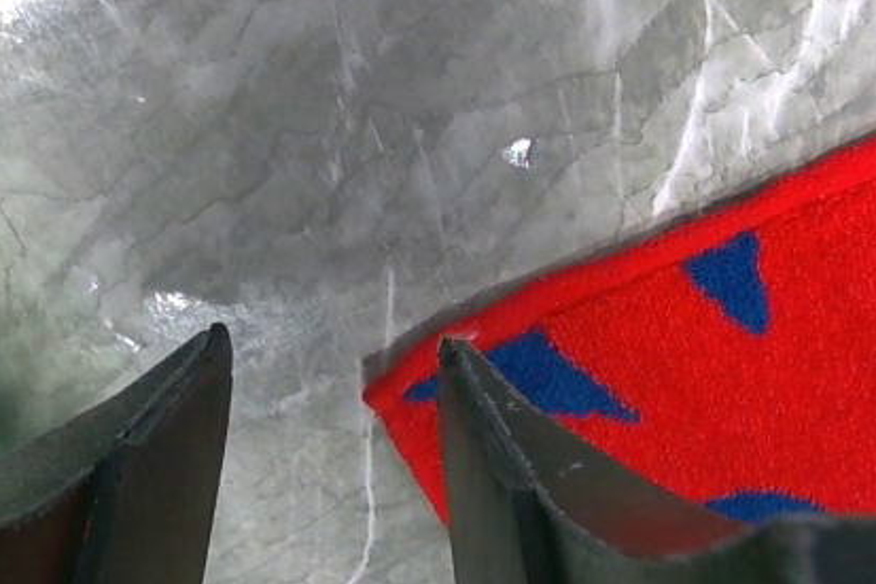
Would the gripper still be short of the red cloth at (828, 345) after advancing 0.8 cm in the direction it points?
Yep
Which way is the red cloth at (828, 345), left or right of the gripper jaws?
Right
